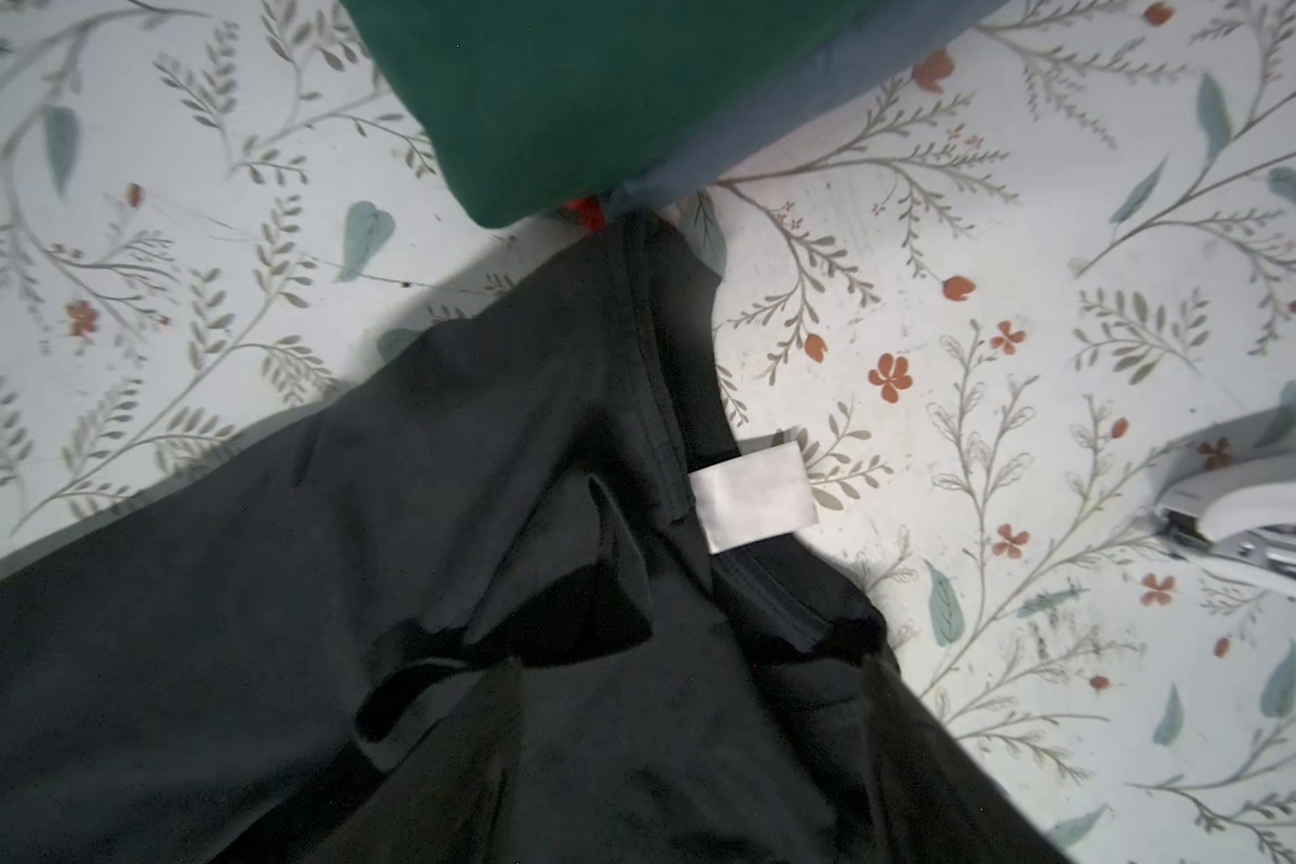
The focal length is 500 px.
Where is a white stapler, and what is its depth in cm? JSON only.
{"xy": [1238, 516], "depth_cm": 17.5}
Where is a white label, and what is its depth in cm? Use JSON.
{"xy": [750, 491], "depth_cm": 19.1}
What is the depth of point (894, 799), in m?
0.080
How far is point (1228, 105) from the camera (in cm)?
18.1
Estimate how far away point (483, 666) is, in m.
0.197
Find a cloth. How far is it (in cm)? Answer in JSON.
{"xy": [556, 70], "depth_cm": 11.3}
